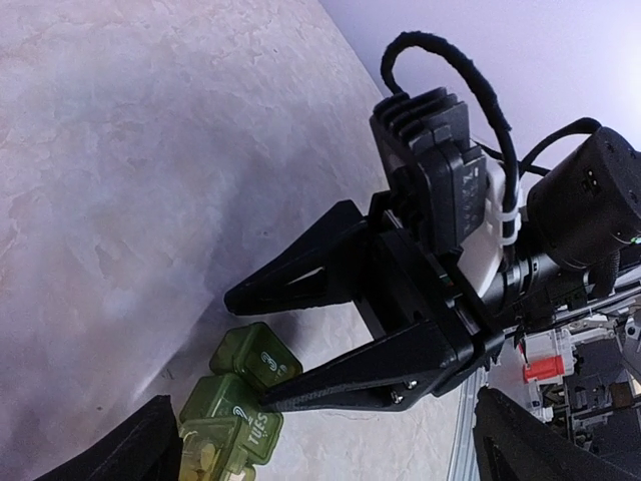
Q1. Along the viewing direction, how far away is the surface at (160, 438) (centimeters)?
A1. 8.2 centimeters.

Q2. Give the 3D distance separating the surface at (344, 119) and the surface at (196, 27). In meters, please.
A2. 0.200 meters.

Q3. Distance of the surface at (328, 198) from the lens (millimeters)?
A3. 298 millimeters.

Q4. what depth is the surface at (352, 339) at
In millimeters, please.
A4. 254 millimeters.

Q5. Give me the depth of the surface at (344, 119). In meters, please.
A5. 0.388 meters.

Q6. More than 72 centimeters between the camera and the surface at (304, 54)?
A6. No.

